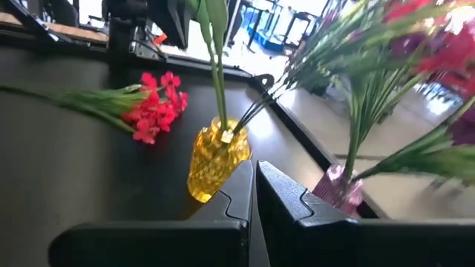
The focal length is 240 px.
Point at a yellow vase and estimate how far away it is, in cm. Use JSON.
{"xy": [218, 156], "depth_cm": 27.0}
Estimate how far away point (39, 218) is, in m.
0.229
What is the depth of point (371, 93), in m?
0.283
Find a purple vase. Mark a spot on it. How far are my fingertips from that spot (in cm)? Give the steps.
Where the fingertips would meet: at (258, 172), depth ≈ 10.9 cm
Purple vase: at (342, 193), depth ≈ 30.1 cm
Forward = object depth − fingertip depth = 30.1 − 10.9 = 19.2 cm
Right of the fingertips ≈ 12.3 cm
Down from the fingertips ≈ 6.0 cm
Total distance = √(forward² + right² + down²) = √(19.2² + 12.3² + 6.0²) = 23.6 cm
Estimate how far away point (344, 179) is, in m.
0.311
